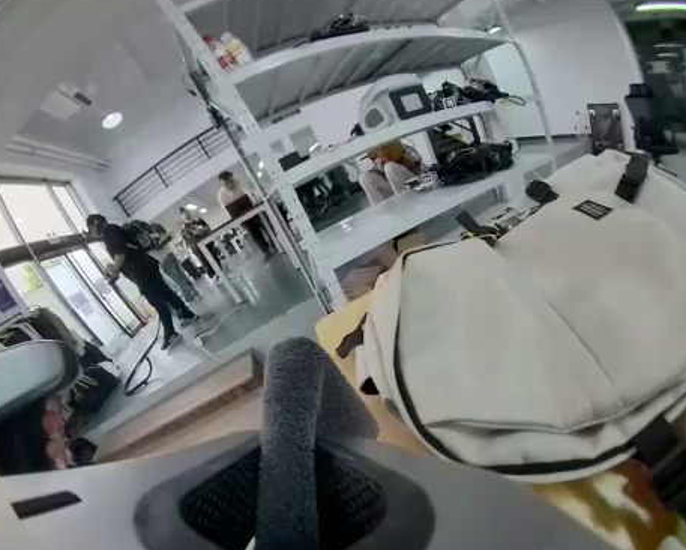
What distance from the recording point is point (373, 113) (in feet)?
3.422

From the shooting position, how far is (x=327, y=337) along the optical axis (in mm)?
382

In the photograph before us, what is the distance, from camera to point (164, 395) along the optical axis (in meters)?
1.285

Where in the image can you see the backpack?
(563,305)

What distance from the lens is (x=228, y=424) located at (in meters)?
1.002

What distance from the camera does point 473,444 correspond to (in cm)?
11.5

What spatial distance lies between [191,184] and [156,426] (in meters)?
6.002

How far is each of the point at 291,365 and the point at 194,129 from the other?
7221 millimetres

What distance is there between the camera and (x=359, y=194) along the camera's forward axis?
490.1 cm

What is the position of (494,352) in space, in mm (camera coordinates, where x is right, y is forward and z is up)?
(115, 154, -52)

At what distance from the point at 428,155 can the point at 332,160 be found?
3525mm

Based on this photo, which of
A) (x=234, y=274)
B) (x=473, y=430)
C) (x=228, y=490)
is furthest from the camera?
(x=234, y=274)

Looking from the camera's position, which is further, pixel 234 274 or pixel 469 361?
pixel 234 274

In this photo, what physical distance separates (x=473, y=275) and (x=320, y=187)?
13.734 ft

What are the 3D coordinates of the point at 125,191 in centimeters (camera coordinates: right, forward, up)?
(-568.8, 442.4, 264.1)

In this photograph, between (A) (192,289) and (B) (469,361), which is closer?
(B) (469,361)

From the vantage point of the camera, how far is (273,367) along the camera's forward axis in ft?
0.290

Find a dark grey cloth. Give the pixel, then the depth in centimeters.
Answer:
[290, 486], 5.7 centimeters

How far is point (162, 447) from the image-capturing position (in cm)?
91.7
